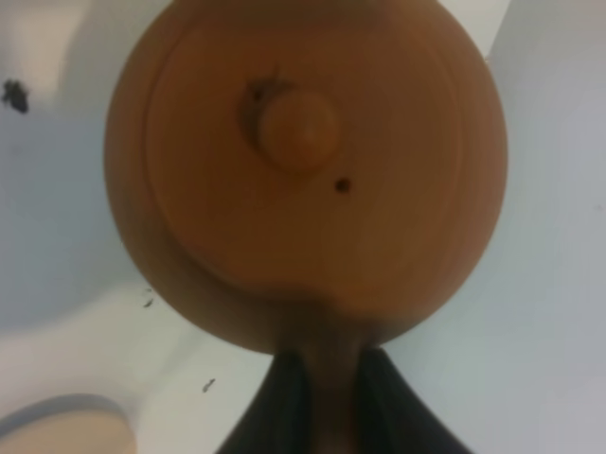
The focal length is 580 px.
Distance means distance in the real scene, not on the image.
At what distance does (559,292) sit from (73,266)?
13.36 inches

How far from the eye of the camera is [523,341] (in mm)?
430

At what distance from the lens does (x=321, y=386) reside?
0.106 metres

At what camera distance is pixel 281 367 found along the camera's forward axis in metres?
0.106

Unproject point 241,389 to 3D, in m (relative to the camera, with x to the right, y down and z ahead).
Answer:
(-0.039, 0.100, 0.357)

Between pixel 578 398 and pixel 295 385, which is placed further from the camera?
pixel 578 398

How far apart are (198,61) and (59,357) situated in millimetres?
140

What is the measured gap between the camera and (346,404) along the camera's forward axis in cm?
10.6

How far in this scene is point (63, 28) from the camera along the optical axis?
0.545ft

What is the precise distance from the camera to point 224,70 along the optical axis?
0.140 meters

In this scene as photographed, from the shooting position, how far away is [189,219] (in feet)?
0.443

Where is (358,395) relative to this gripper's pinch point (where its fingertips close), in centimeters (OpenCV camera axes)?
(0.7, 0.0, -1.8)

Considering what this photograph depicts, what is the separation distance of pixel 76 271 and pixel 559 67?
339mm

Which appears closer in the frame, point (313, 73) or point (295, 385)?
point (295, 385)

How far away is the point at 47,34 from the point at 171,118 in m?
0.055

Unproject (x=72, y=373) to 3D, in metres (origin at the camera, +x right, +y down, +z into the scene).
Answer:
(-0.093, 0.058, 0.232)

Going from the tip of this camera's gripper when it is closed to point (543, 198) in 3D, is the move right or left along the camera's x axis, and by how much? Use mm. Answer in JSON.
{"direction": "right", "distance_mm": 166}

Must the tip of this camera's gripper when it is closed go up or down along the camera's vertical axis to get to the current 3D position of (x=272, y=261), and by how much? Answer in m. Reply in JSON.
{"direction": "up", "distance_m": 0.022}

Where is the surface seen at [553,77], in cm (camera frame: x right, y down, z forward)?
(17.0, -10.3, 39.8)

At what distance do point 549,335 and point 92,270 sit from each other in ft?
1.103

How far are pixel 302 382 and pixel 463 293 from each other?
364 mm

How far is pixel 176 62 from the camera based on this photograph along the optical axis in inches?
5.50

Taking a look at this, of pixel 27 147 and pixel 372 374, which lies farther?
pixel 27 147

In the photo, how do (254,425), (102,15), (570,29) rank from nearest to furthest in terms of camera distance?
(254,425) < (102,15) < (570,29)

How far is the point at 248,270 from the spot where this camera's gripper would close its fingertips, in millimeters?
28

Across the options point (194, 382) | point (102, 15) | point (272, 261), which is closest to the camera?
point (272, 261)

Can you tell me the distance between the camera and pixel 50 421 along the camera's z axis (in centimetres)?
22.7
